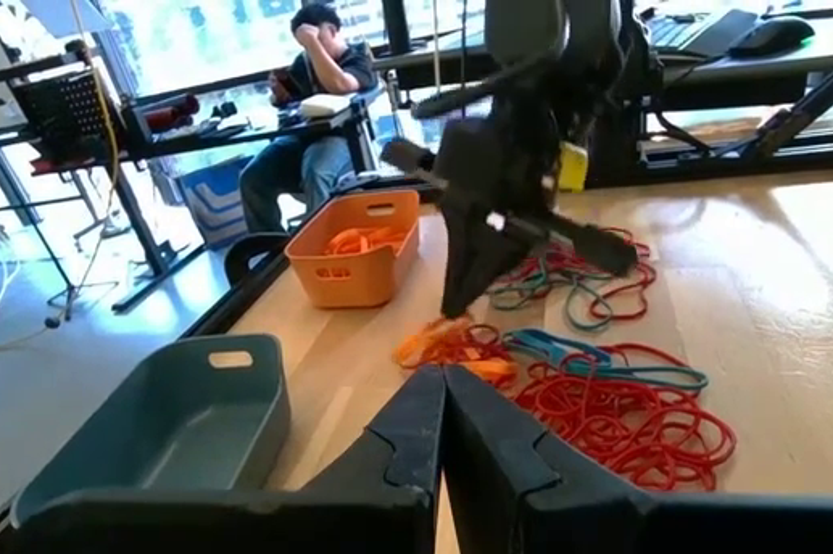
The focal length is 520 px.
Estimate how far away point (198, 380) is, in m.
0.371
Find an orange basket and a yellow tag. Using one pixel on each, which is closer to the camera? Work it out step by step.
Orange basket: pixel (353, 281), depth ≈ 46.2 cm
Yellow tag: pixel (572, 176), depth ≈ 33.1 cm
Comparison: 33.1 < 46.2
Closer to the camera: yellow tag
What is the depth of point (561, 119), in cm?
30.2
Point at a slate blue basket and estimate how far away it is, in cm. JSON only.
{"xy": [186, 434], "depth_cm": 36.4}
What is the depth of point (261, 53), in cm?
324.2
